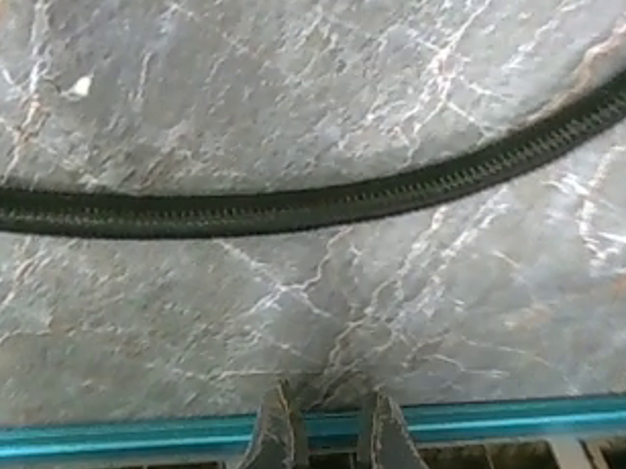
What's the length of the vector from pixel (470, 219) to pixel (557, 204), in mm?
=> 16 millimetres
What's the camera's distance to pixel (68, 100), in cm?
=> 11.4 centimetres
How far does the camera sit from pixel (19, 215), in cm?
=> 11.6 centimetres
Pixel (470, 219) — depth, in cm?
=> 13.6 centimetres
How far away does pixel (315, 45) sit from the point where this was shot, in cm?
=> 11.3 centimetres
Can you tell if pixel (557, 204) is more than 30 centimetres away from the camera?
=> no
